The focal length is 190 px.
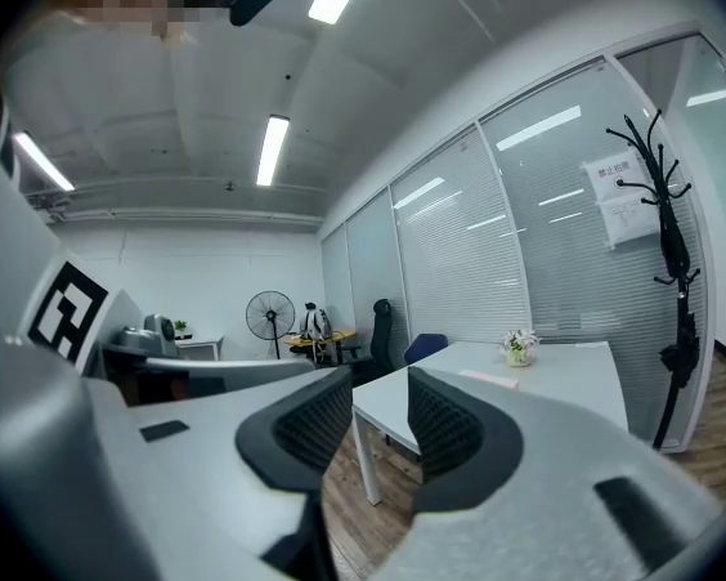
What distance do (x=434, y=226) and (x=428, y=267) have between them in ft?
1.160

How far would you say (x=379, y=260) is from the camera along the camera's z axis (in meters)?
2.168

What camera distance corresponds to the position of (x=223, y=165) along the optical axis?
2.601 m

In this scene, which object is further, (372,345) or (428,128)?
(372,345)

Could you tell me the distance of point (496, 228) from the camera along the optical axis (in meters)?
1.047

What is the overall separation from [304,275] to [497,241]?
3.272m

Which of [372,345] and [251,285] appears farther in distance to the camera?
[251,285]

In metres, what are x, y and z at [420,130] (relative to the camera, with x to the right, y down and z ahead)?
(0.526, -1.512, 1.435)

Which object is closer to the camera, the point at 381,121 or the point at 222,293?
the point at 381,121

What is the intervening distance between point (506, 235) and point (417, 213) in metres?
0.825

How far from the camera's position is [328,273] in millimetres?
3495

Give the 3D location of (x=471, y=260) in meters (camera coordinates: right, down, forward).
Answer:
(0.767, -0.201, 1.231)

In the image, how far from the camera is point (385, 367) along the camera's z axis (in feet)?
5.870

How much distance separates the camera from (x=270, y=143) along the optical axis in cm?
161.1

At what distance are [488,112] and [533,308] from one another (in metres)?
1.368

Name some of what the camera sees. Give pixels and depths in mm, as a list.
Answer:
- table [543, 374]: 574 mm

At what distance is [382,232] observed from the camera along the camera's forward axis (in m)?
2.069

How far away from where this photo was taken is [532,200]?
816mm
